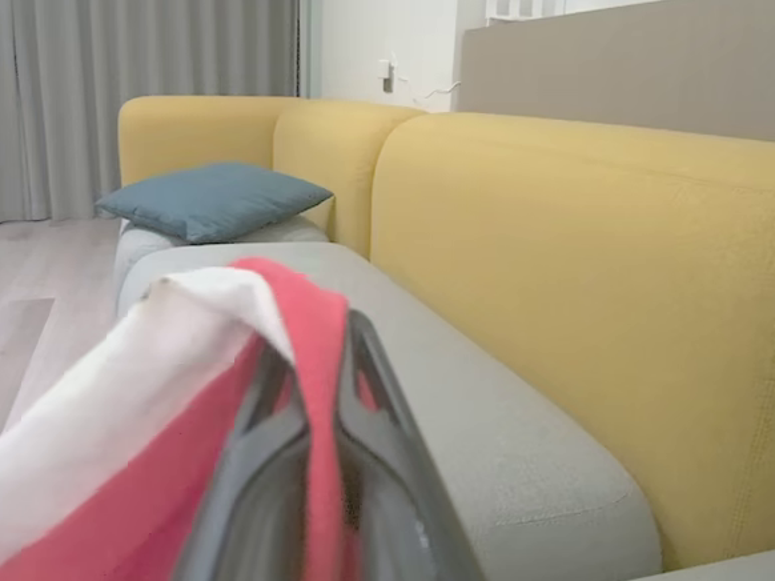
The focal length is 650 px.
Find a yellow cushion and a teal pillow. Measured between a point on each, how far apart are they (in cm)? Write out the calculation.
Yellow cushion: pixel (725, 287), depth ~ 63.4 cm
Teal pillow: pixel (221, 200), depth ~ 167.1 cm
Gap in the image plane ~ 68.1 cm
Depth gap = 167.1 - 63.4 = 103.7 cm
Total distance = sqrt(gap in the image plane**2 + depth gap**2) = sqrt(68.1**2 + 103.7**2) = 124.1 cm
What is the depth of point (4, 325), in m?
2.006
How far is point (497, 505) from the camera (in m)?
0.631
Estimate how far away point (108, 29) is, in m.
3.329
